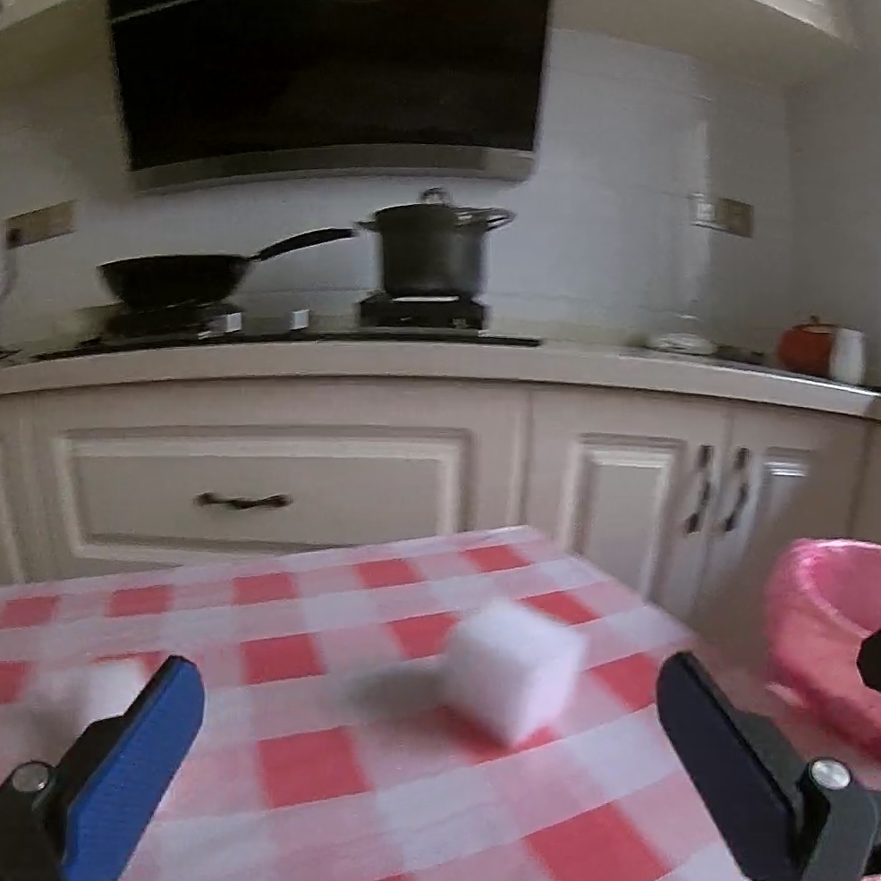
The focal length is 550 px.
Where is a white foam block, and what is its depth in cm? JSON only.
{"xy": [510, 662], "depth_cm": 27.9}
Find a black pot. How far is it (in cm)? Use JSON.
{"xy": [430, 242], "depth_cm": 81.2}
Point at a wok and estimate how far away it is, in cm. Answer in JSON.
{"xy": [182, 278], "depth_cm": 80.5}
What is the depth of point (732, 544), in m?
0.745
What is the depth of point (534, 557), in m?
0.551
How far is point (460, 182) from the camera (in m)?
1.071
